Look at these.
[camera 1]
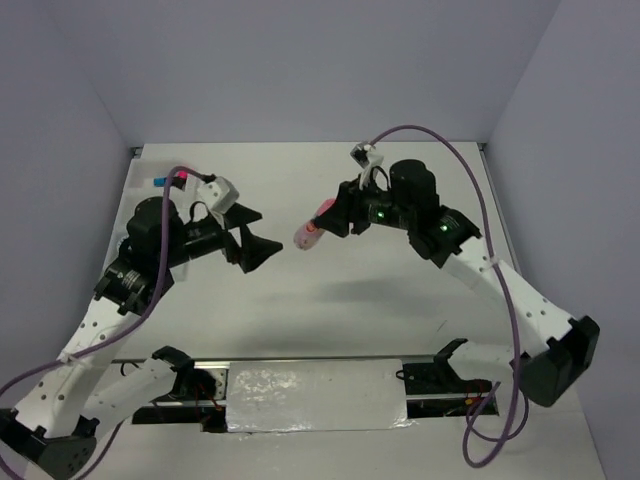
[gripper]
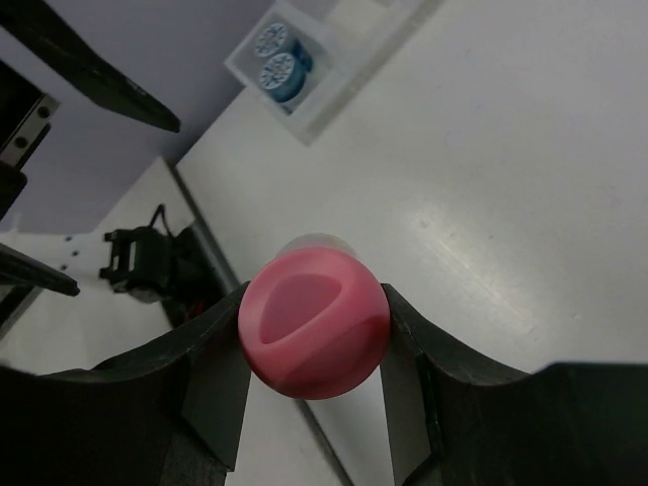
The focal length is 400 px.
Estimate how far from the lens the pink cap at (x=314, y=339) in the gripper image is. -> 98 mm
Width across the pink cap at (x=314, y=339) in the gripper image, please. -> 39 mm
